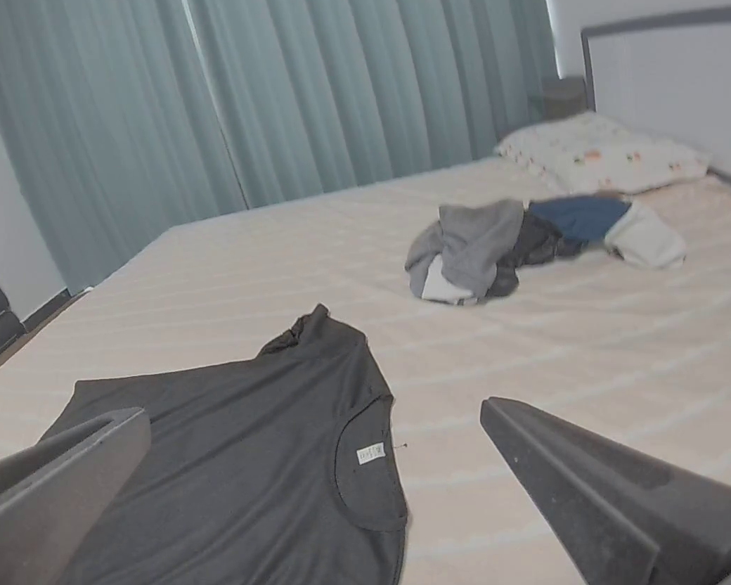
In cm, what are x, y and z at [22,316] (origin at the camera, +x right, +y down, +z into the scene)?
(-223.4, 25.8, 178.9)

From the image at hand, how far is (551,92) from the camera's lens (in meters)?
1.499

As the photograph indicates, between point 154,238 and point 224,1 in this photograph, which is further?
point 154,238

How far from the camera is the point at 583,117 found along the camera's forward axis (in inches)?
49.39

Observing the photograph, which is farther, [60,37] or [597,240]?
[60,37]

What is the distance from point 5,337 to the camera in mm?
1634

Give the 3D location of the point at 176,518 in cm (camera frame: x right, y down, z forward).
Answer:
(-21.1, 27.9, 37.2)

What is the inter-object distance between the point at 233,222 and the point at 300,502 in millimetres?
1281

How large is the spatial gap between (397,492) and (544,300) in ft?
1.307

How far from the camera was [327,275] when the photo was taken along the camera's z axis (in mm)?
840

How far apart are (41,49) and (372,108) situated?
2.016 m

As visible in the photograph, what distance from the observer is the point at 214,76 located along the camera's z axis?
148.5 centimetres

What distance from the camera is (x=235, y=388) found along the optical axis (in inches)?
21.85

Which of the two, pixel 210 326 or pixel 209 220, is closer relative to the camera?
pixel 210 326

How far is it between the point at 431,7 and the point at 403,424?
5.621 feet

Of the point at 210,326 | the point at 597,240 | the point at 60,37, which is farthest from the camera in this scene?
the point at 60,37

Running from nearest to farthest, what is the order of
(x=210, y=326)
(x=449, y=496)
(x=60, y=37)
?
1. (x=449, y=496)
2. (x=210, y=326)
3. (x=60, y=37)

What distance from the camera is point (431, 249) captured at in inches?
28.73

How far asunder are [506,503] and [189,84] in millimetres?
1977

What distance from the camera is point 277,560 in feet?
1.086

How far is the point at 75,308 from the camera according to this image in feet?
3.143

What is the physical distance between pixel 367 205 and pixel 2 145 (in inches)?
98.45

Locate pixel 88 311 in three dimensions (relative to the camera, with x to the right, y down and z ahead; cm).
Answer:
(-83.3, 8.7, 92.7)
